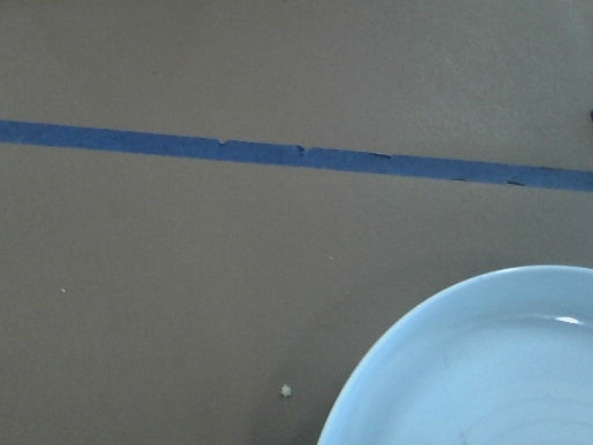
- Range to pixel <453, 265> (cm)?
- 20.6 centimetres
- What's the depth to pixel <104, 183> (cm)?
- 19.5 centimetres
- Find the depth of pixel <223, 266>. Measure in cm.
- 19.1 centimetres
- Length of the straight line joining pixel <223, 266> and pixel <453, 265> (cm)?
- 8.7 centimetres
